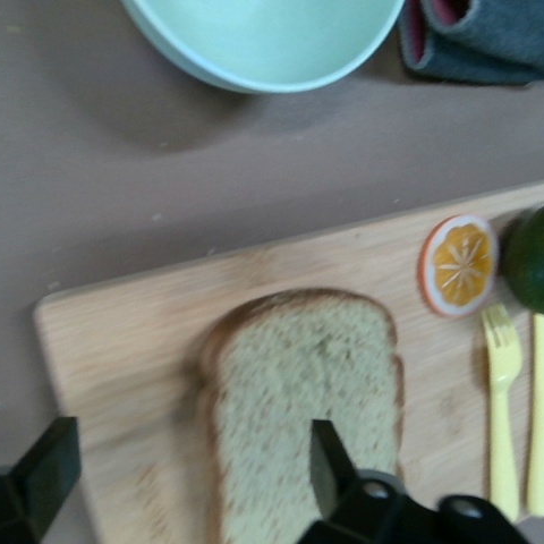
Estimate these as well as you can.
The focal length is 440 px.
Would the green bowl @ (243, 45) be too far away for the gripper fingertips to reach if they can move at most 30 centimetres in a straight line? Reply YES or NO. NO
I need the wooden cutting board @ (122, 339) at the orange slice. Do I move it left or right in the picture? right
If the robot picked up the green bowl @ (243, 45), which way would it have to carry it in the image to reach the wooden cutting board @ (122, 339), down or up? down
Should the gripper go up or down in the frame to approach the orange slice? up
